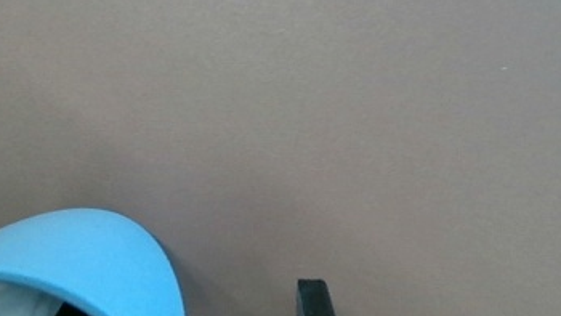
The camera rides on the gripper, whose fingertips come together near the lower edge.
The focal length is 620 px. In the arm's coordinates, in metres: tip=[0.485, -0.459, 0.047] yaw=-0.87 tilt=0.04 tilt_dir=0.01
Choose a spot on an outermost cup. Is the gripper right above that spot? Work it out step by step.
Outermost cup: pixel (93, 259)
Going straight down, the gripper lands at: (200, 312)
Error right in the image ≈ -0.023 m
Error up in the image ≈ 0.023 m
Image right, in the arm's axes = (cos(yaw), sin(yaw)) = (cos(-0.87), sin(-0.87)) = (0.645, -0.764)
Image up, in the arm's axes = (-sin(yaw), cos(yaw)) = (0.764, 0.645)
Move = error right × image right + error up × image up = -0.023 × (0.645, -0.764) + 0.023 × (0.764, 0.645) = (0.003, 0.032) m
Goal = tip + move = (0.485, -0.459) + (0.003, 0.032) = (0.488, -0.427) m
Distance to move = √(0.003² + 0.032²) = 0.032 m
Lined up (within 0.02 m)? 0.032 ≥ 0.02, so no
